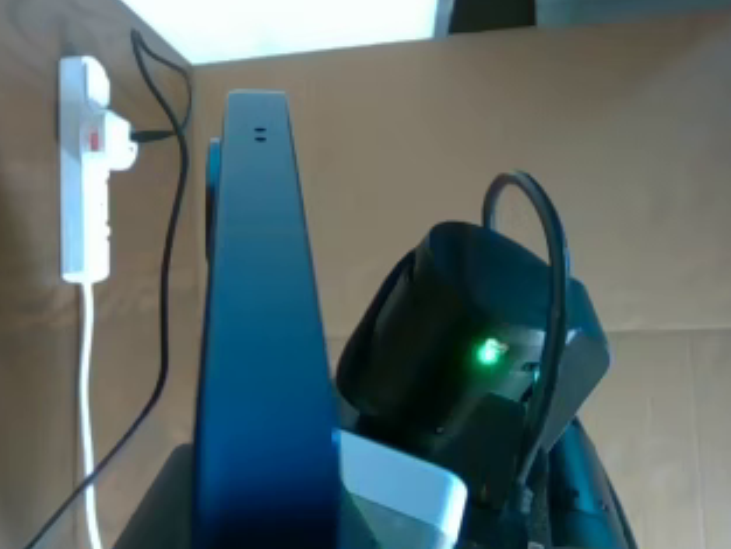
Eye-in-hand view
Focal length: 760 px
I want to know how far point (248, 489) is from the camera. approximately 6.8 cm
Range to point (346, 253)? approximately 104.2 cm
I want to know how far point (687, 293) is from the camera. approximately 101.2 cm
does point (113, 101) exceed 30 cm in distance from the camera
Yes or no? yes
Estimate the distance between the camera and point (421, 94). approximately 103.5 cm
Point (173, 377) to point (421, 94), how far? approximately 49.9 cm
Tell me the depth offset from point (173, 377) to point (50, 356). approximately -34.8 cm
